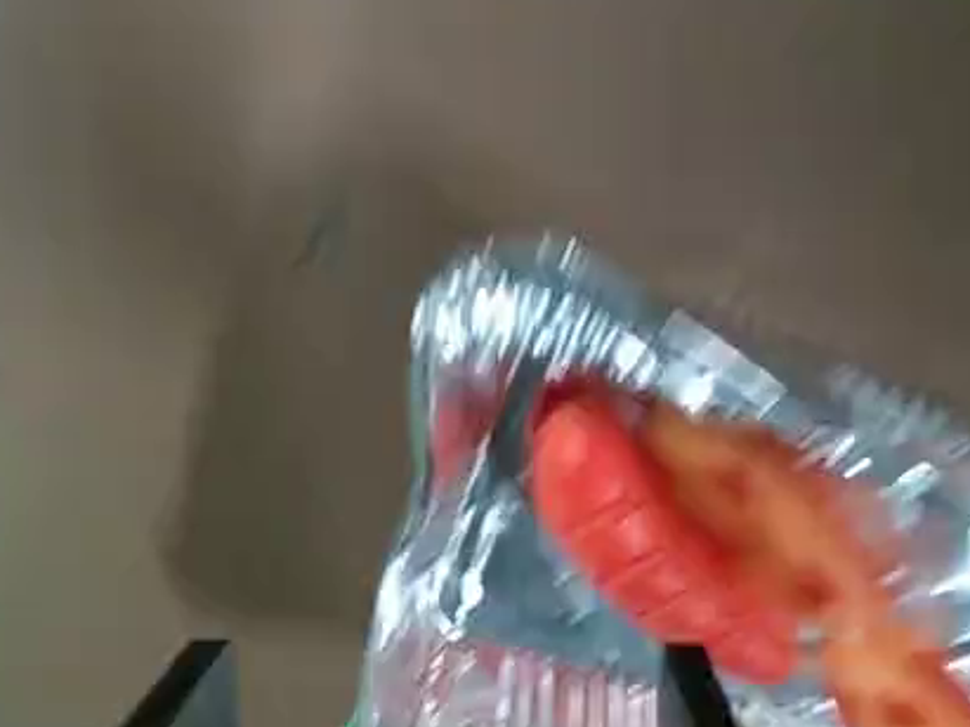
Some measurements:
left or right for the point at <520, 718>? Looks like right.
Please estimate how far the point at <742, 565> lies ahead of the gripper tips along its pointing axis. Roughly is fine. Roughly 0.06 m.
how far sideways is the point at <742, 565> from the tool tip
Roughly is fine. It's 0.06 m right.
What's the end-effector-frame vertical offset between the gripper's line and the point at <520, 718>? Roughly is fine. That's 0.03 m down, gripper frame.
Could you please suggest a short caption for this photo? Shiny packaging seen by a gripper
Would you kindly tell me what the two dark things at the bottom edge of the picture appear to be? They appear to be the tips of the gripper's fingers.
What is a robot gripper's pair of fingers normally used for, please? They are normally used for grasping and holding objects.
